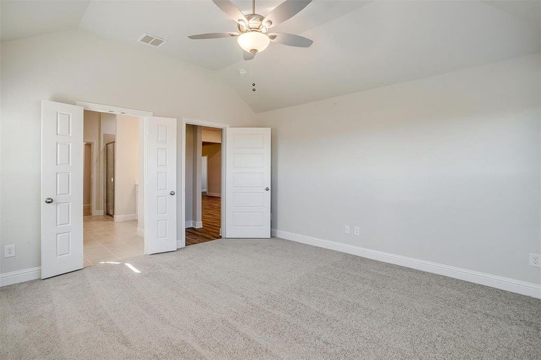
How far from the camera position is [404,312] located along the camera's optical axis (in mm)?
2490

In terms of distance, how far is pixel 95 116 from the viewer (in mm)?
7633

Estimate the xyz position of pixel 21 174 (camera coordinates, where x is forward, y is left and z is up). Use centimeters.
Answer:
(307, 284, 6)

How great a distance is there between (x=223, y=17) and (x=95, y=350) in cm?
335

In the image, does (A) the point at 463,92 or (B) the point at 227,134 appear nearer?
(A) the point at 463,92

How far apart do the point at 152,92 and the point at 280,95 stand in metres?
2.14

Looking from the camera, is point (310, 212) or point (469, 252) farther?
point (310, 212)

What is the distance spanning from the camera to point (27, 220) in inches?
123

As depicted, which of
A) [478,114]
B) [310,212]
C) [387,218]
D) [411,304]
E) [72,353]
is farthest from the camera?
[310,212]

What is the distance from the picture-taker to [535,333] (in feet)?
7.23

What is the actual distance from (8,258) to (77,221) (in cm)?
72

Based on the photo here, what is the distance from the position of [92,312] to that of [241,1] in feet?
11.0

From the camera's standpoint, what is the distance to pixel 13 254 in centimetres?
304

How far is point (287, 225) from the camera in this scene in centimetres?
522

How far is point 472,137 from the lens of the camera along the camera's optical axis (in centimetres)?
320

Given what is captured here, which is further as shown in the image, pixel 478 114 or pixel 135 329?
pixel 478 114

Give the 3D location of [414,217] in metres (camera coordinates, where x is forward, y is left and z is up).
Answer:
(3.65, -1.96, -0.51)

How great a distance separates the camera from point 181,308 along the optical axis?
99.8 inches

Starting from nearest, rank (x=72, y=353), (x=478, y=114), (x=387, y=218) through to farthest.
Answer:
(x=72, y=353)
(x=478, y=114)
(x=387, y=218)

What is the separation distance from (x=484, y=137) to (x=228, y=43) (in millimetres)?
3437

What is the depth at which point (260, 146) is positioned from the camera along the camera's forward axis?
17.1 feet

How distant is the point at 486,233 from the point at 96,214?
28.5 feet

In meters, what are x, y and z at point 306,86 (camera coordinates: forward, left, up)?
(4.43, -0.59, 1.54)
